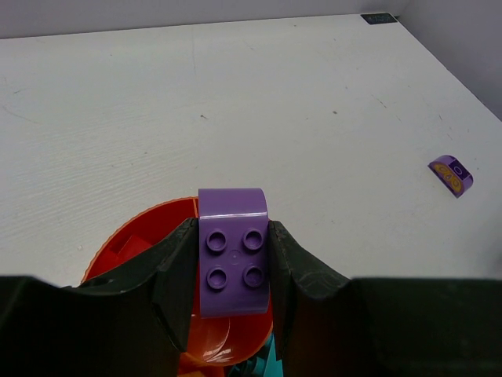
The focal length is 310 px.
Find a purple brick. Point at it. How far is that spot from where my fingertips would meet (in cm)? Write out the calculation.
Where the fingertips would meet: at (234, 226), depth ~ 14.9 cm
Purple brick: at (232, 214), depth ~ 13.7 cm
Forward = object depth - fingertip depth = 13.7 - 14.9 = -1.2 cm
Right of the fingertips ~ 0.0 cm
Down from the fingertips ~ -0.7 cm
Straight-line distance = sqrt(forward**2 + right**2 + down**2) = sqrt((-1.2)**2 + 0.0**2 + (-0.7)**2) = 1.4 cm
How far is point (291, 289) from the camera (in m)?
0.073
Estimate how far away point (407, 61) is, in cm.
61.7
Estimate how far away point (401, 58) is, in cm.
61.5
